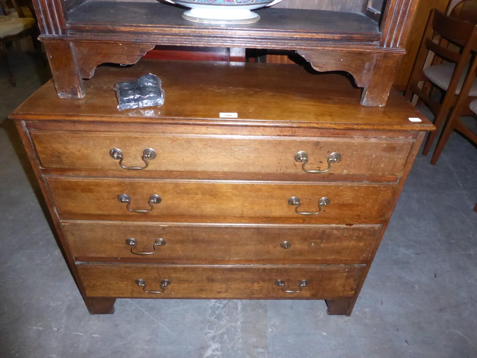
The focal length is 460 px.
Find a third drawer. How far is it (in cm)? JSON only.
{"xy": [219, 242], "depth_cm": 128.9}
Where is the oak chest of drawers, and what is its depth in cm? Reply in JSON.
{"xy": [219, 184], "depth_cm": 117.7}
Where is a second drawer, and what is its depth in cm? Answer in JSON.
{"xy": [221, 201], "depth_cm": 120.7}
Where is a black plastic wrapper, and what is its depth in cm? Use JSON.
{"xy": [140, 92], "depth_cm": 111.7}
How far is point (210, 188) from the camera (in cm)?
118.3
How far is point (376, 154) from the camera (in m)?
1.142
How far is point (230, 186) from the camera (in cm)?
118.1
